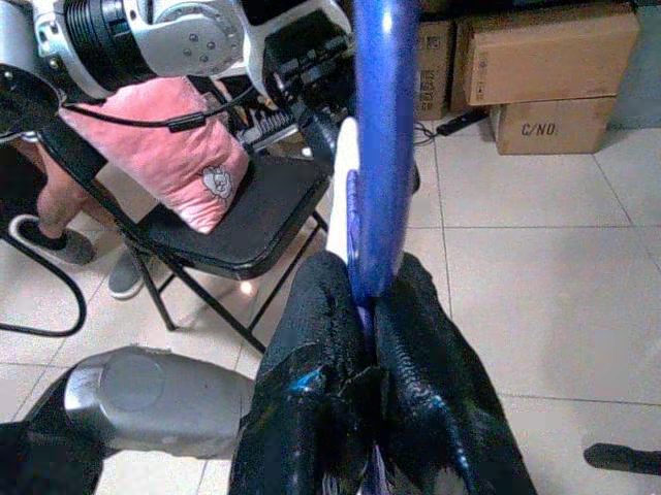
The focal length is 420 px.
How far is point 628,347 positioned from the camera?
0.910 m

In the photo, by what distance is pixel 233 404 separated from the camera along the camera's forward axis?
409mm

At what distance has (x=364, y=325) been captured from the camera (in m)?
0.070

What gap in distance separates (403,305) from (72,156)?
36.25 inches

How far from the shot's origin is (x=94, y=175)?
849 millimetres

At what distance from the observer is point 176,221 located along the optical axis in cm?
94.7

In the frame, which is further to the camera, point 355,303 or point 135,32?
point 135,32

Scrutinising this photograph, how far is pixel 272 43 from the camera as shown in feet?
0.733

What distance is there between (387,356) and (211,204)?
0.893 meters

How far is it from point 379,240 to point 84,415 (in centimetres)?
34.3

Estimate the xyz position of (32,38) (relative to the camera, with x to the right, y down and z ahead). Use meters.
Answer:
(-0.188, -0.128, 0.259)

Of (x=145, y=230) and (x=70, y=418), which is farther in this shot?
(x=145, y=230)

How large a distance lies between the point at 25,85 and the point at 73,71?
0.094 feet

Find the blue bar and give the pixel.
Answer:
[385,123]

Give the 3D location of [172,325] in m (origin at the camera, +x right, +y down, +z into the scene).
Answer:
(-0.450, 0.236, 1.168)

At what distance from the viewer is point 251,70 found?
0.243 meters

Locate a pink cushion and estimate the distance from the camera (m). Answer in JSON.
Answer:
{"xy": [165, 143], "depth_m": 0.825}

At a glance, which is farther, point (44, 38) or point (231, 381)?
point (231, 381)

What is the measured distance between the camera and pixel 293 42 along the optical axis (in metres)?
0.223
